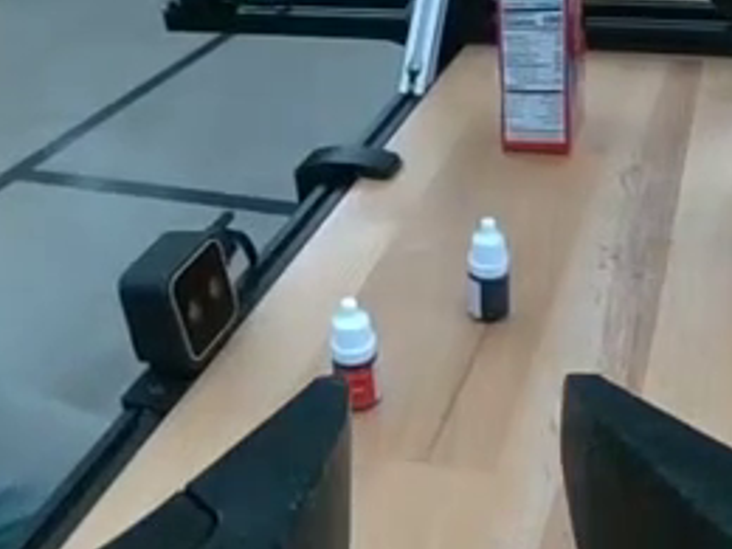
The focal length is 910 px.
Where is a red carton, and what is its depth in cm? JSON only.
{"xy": [533, 35], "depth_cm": 52.1}
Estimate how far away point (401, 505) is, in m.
0.33
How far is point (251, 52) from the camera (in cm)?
331.8
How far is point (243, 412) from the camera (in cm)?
37.9
